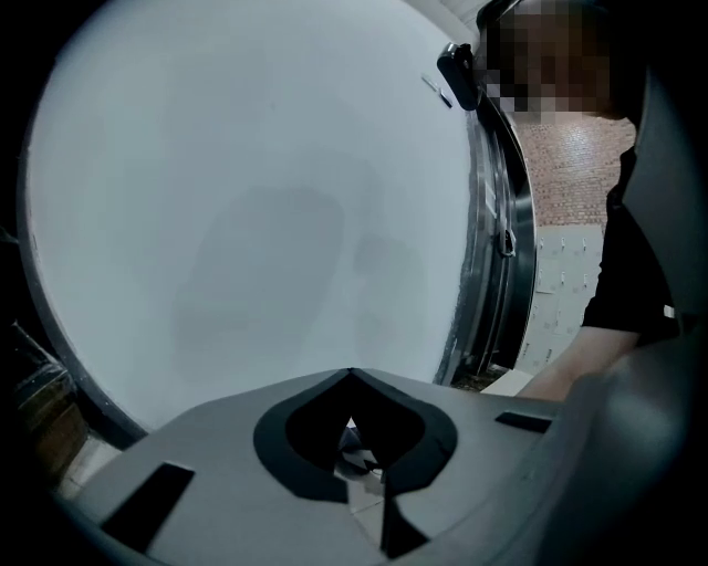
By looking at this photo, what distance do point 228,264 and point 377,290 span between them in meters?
0.250

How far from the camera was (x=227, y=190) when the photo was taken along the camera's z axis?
186mm

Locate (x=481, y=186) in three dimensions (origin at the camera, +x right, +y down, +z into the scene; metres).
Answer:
(0.475, -0.350, 0.484)

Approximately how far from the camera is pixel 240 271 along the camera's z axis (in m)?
0.206

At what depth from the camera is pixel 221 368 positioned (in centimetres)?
19.3

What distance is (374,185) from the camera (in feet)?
0.980

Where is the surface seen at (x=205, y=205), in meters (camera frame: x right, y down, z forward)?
(-0.204, -0.104, 0.174)

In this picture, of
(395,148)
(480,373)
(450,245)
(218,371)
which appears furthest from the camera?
(480,373)

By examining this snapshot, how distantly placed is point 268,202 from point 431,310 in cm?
42.0

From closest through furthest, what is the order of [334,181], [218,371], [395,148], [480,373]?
[218,371]
[334,181]
[395,148]
[480,373]

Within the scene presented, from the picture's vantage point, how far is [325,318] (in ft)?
0.883

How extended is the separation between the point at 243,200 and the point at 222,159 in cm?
7.7

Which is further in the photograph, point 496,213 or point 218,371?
point 496,213

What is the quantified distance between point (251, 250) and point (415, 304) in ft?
1.116

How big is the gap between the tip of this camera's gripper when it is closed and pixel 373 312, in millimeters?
206

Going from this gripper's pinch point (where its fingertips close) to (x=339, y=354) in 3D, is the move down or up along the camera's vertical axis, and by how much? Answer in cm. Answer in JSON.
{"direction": "down", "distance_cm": 8.0}

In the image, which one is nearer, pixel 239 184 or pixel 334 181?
pixel 239 184

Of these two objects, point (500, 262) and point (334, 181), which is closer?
point (334, 181)

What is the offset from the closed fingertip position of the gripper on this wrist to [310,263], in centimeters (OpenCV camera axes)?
(-7.5, -7.9, 14.2)

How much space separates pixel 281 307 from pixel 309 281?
0.190 feet

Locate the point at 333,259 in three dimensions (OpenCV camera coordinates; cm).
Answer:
(-3.3, -3.4, 26.9)

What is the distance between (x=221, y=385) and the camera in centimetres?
19.2

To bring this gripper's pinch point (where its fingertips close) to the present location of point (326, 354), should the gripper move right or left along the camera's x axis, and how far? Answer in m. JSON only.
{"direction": "left", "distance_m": 0.054}

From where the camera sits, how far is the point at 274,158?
0.212 metres

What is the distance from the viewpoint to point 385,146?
310mm

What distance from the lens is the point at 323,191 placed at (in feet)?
0.831

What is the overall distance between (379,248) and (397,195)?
0.423 feet
